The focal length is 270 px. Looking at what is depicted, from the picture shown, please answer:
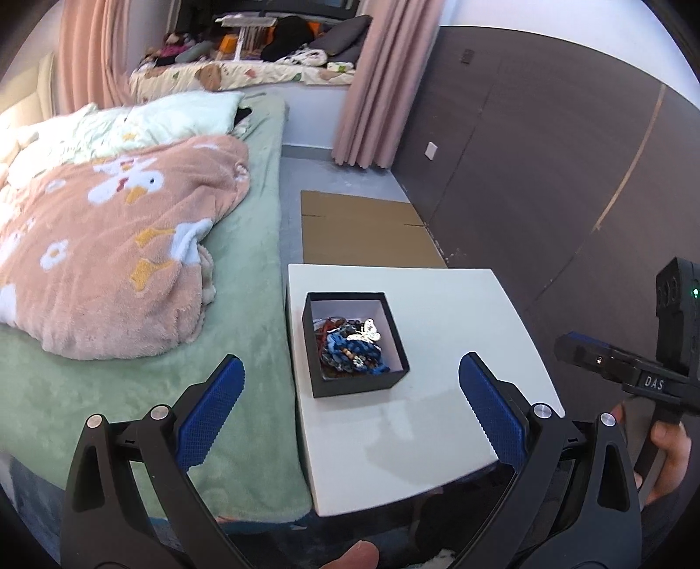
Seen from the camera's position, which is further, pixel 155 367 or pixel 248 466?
pixel 155 367

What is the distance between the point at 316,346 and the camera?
28.5cm

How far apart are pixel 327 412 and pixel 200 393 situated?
0.244 m

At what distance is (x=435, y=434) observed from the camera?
0.979ft

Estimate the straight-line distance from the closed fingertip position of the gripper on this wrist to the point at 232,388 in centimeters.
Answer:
5.9

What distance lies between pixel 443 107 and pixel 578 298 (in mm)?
1215

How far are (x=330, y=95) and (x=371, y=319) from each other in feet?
5.422

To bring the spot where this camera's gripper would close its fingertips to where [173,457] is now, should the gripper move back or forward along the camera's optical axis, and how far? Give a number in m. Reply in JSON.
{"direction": "back", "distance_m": 0.082}

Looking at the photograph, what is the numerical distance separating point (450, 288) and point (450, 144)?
107.1 cm

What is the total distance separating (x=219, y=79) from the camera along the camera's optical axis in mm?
1163

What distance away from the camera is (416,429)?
0.986 ft

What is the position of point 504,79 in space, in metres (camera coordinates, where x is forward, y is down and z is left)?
(0.777, -0.880, -0.672)

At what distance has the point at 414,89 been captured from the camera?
136.8 cm

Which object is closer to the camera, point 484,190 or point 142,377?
point 142,377

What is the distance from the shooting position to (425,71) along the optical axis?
1.337 m

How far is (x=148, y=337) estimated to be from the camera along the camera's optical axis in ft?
0.834

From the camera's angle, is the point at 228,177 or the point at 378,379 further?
the point at 228,177

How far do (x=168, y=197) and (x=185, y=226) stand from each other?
0.093m

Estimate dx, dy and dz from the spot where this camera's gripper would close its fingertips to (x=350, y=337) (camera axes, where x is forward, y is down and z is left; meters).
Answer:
(0.206, 0.037, 0.000)

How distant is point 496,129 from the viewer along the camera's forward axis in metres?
0.896

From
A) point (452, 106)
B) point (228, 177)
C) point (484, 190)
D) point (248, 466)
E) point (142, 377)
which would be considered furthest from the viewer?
point (452, 106)

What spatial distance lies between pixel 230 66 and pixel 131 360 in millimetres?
1728

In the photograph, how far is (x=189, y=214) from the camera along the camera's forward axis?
1.245 ft

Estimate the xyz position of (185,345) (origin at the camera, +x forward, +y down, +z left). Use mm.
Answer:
(301, 86, 218)

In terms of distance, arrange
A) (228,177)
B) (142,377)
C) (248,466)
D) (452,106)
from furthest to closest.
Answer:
(452,106) > (228,177) > (142,377) > (248,466)

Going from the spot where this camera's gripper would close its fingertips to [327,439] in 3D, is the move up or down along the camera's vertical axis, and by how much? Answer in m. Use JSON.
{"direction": "down", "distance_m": 0.147}

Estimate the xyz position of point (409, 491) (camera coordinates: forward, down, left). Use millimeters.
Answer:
(240, 248, -70)
